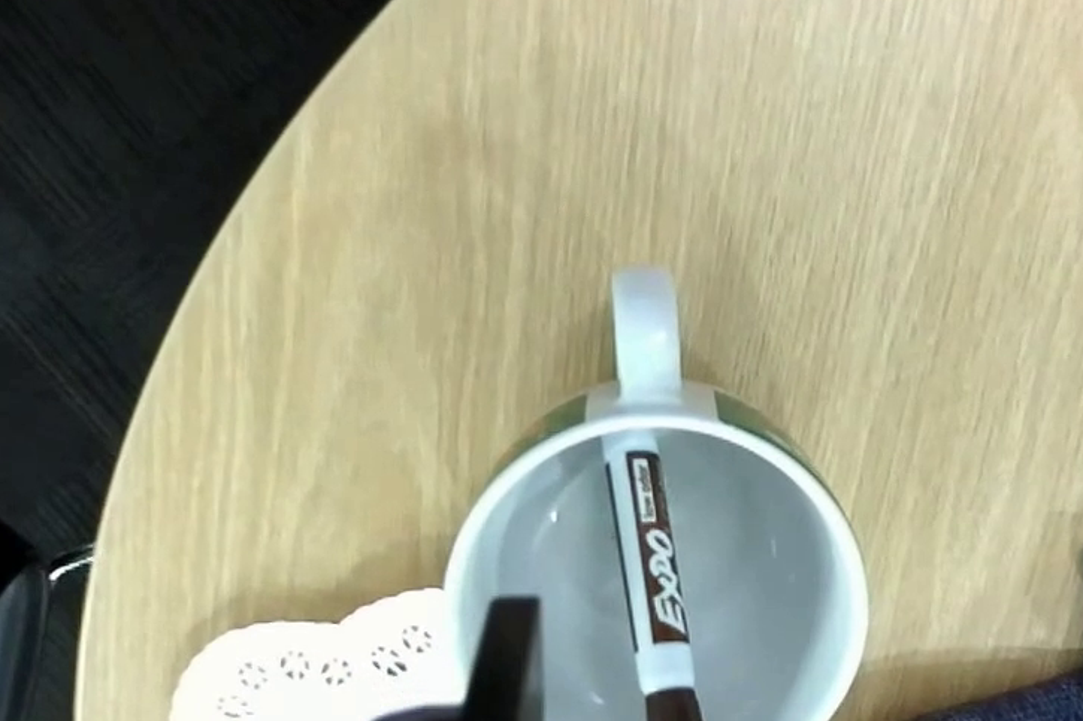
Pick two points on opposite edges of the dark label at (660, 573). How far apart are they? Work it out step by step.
True size ≈ 6.3 cm
Edge pixels: (643, 452), (670, 642)
Size in the image = √((670 − 643)² + (642 − 452)²) = 192 px
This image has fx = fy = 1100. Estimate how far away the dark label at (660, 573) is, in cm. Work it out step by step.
Distance = focal length × true size ÷ size in the image = 1100 × 6.3 ÷ 192 = 36.1 cm
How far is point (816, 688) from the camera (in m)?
0.32
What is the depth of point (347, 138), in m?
0.35
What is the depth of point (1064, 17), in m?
0.34
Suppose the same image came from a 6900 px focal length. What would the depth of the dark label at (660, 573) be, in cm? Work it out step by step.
Distance = focal length × true size ÷ size in the image = 6900 × 6.3 ÷ 192 = 226.4 cm
